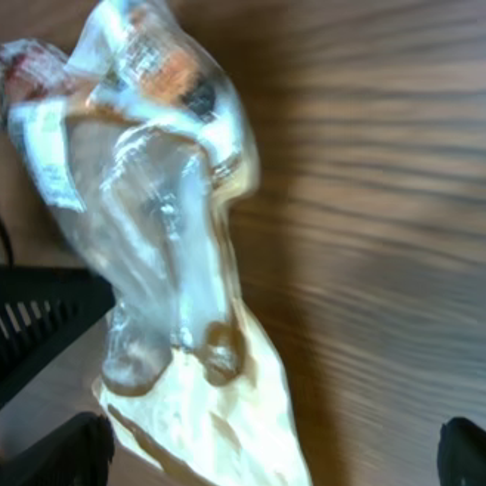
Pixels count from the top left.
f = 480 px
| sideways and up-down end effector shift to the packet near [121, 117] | 52 millimeters left, 51 millimeters up |
